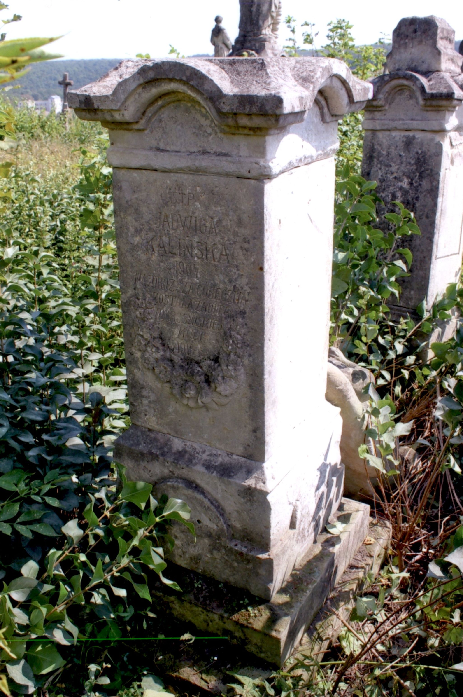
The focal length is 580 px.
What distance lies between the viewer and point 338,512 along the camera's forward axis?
2.56 metres

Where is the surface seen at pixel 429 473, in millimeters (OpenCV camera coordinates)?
(1015, 642, 2969)

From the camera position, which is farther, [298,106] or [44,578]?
[44,578]

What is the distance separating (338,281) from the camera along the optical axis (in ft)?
10.2

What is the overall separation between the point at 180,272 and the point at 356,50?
5840 mm

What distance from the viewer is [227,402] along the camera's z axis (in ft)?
6.60

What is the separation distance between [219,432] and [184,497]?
0.30 meters

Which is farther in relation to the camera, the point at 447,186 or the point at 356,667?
the point at 447,186

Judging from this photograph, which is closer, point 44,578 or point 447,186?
point 44,578

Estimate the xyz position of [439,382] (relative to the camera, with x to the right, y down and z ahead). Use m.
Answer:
(1.17, 0.19, 3.26)

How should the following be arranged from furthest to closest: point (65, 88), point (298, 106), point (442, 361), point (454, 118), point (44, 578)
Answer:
point (65, 88)
point (454, 118)
point (442, 361)
point (44, 578)
point (298, 106)

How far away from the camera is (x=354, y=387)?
2906 millimetres

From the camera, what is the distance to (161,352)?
2107 millimetres

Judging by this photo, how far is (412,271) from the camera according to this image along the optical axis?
3.85 meters

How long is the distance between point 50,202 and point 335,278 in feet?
13.8

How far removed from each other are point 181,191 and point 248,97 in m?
0.42

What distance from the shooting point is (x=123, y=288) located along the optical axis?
83.4 inches

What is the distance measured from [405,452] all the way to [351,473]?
37 cm

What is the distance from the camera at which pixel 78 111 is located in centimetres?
187

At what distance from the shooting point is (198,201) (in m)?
1.83

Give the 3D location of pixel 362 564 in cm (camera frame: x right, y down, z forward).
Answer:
(56, 91, 246)

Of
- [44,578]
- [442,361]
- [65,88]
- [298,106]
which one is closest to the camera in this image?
[298,106]

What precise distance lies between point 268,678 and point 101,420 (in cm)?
118
